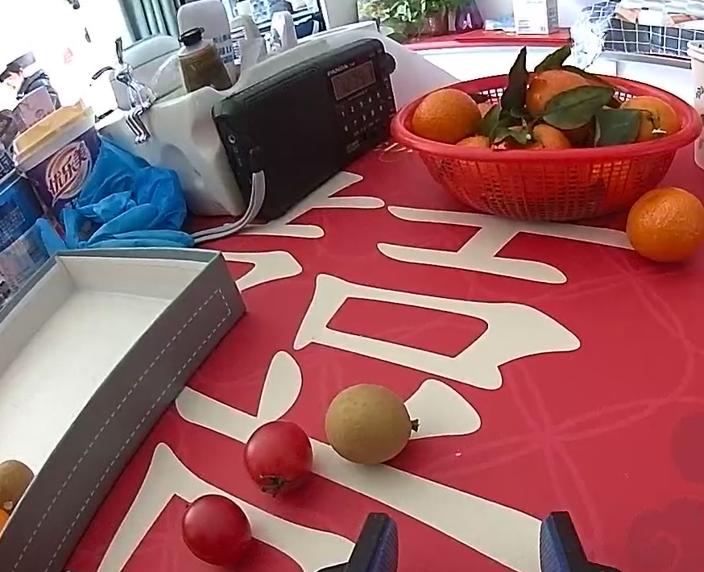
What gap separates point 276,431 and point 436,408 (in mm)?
56

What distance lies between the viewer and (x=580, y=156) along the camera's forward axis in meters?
0.190

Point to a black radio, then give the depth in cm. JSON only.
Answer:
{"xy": [310, 118], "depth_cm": 33.2}

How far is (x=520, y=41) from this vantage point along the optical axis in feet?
4.758

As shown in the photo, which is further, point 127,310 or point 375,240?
point 127,310

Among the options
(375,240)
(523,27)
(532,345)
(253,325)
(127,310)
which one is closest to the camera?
(532,345)

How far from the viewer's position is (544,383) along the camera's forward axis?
16.1cm

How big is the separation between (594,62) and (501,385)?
1.465 m

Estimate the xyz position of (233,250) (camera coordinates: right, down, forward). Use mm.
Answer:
(-78, -25, 319)

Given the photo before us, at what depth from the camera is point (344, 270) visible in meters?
0.258

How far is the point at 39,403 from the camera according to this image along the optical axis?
25.4 centimetres

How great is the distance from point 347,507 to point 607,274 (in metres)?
0.149

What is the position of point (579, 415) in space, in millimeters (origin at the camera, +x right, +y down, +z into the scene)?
(74, 41, 146)

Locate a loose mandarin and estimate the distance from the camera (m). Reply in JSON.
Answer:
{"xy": [666, 225], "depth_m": 0.179}

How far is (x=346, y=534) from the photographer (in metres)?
0.138

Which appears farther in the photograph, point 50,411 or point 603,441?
point 50,411

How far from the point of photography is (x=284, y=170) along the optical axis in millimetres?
324

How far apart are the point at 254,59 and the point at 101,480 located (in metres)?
0.288

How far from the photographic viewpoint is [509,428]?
151 mm
